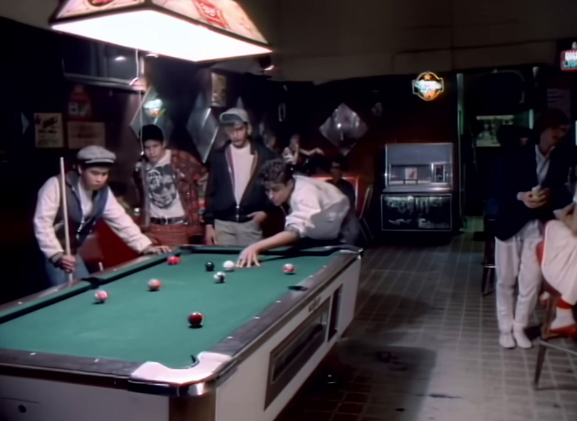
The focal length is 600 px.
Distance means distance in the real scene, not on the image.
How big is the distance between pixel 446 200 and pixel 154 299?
6.26 meters

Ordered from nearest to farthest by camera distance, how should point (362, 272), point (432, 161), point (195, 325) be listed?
point (195, 325), point (362, 272), point (432, 161)

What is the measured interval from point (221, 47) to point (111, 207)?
50.2 inches

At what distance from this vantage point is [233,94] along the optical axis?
6684mm

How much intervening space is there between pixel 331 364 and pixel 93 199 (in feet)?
5.69

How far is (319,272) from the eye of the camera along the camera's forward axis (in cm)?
304

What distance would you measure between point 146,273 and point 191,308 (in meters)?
0.86

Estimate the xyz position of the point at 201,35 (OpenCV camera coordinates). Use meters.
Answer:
(-0.54, -1.08, 3.72)

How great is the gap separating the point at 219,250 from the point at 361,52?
5.07 metres

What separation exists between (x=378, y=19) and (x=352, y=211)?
2584 millimetres

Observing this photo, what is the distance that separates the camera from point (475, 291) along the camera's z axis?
229 inches

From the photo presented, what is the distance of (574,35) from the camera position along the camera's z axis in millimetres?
7156

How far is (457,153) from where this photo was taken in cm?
859

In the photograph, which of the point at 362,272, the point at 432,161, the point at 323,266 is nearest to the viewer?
the point at 323,266

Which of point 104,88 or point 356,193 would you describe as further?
point 356,193

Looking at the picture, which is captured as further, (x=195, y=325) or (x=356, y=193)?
(x=356, y=193)

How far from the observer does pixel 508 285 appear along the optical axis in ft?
13.9

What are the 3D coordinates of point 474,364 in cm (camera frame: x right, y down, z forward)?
(119, 98, 384)

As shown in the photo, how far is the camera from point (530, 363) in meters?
3.83

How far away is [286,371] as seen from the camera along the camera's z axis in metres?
2.54

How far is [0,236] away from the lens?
2934 millimetres

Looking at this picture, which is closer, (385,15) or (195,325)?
(195,325)

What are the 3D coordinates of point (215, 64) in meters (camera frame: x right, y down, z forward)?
(-0.75, -1.52, 6.26)
